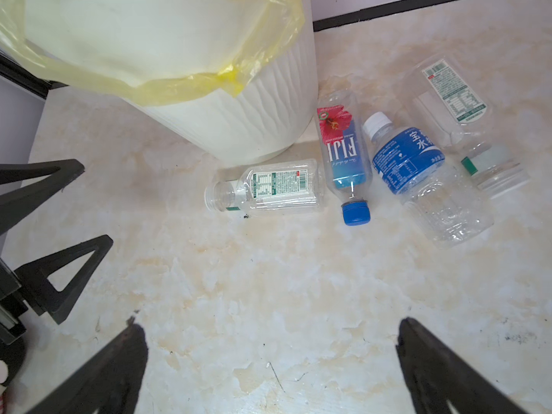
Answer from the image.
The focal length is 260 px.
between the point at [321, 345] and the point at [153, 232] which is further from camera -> point at [153, 232]
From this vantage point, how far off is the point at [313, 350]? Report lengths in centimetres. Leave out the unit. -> 32.9
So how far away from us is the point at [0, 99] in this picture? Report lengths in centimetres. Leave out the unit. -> 55.4
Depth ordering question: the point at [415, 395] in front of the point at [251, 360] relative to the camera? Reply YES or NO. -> YES
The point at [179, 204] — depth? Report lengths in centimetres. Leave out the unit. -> 42.5
